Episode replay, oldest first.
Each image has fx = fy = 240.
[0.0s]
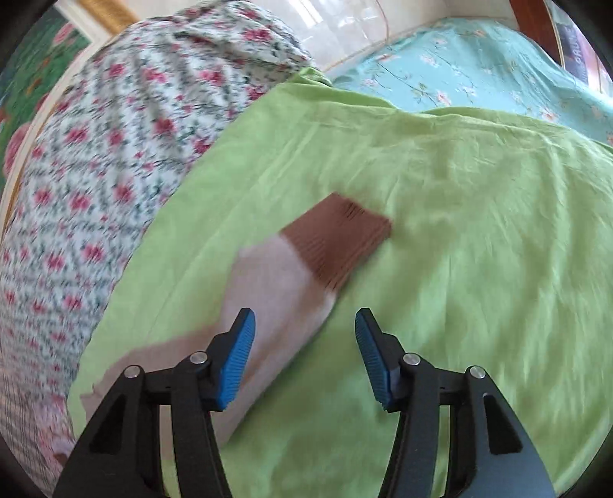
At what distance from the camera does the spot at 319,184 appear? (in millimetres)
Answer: 234
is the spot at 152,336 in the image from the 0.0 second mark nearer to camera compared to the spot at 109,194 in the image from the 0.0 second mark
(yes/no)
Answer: yes
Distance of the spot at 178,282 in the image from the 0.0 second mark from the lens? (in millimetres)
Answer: 270
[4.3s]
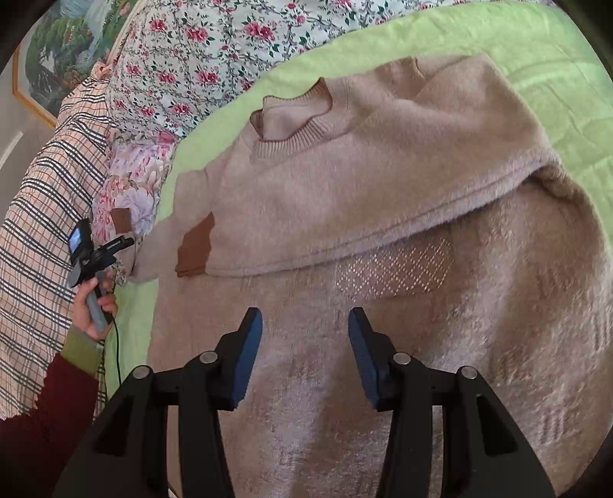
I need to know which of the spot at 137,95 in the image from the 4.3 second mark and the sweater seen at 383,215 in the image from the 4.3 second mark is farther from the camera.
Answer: spot at 137,95 in the image from the 4.3 second mark
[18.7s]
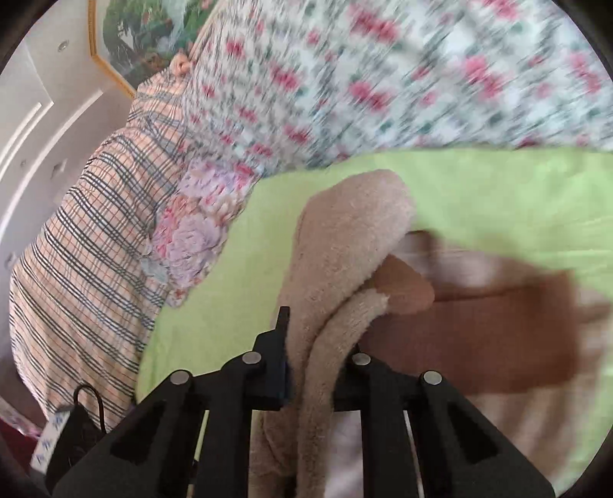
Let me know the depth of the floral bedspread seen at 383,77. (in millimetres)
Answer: 201
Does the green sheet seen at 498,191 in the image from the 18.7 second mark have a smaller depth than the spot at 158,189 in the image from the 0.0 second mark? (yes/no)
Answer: yes
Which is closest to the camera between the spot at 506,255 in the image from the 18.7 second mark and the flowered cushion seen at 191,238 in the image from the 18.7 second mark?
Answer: spot at 506,255 in the image from the 18.7 second mark
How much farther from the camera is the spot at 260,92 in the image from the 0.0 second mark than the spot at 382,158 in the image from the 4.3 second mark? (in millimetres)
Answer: 166
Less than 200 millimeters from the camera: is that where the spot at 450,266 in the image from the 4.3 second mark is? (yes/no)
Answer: yes
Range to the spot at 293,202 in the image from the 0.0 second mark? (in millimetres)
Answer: 239
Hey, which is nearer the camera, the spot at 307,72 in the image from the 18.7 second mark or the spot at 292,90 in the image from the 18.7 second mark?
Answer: spot at 307,72 in the image from the 18.7 second mark
